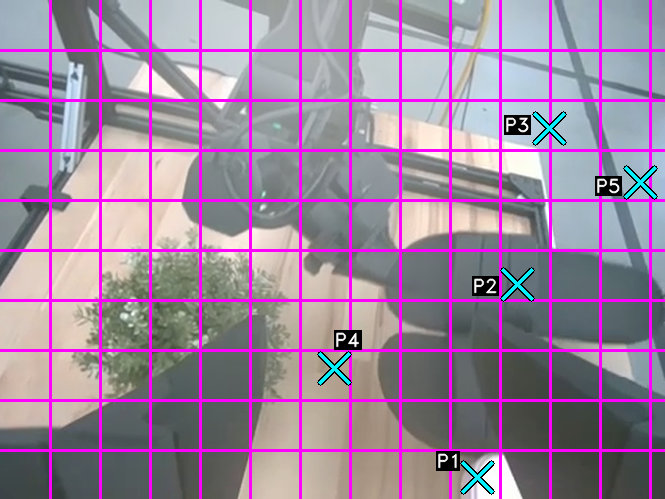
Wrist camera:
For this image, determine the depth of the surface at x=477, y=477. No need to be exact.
Somewhere near 0.4 m.
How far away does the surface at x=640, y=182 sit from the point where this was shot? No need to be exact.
2.3 m, roughly.
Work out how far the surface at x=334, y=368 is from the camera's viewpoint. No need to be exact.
It's about 0.6 m away.
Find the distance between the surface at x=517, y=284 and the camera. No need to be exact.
The depth is 0.4 m.
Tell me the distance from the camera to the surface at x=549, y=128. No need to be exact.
Roughly 2.4 m from the viewpoint.
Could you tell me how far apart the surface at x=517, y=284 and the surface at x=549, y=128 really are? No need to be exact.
Close to 2.4 m.
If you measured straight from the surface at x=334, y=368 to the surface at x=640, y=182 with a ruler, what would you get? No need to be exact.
About 2.4 m apart.
